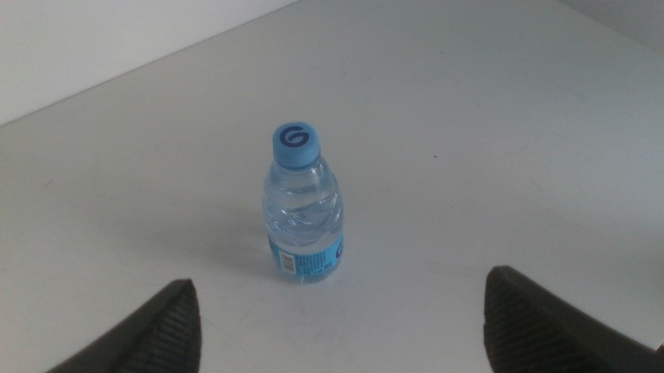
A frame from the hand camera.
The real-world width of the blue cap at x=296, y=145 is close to 3cm.
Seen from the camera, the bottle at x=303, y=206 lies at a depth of 34cm.
